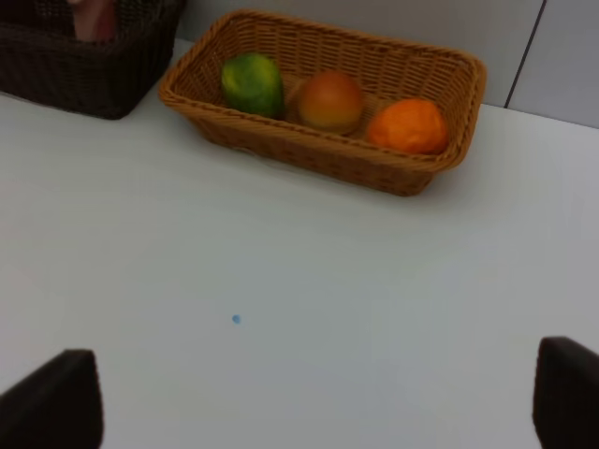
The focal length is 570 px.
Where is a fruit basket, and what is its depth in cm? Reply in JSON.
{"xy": [391, 69], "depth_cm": 59.2}
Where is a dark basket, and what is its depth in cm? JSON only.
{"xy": [100, 79], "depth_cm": 53.3}
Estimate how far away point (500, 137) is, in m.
0.602
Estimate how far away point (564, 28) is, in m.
0.545
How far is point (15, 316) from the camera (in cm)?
42.6
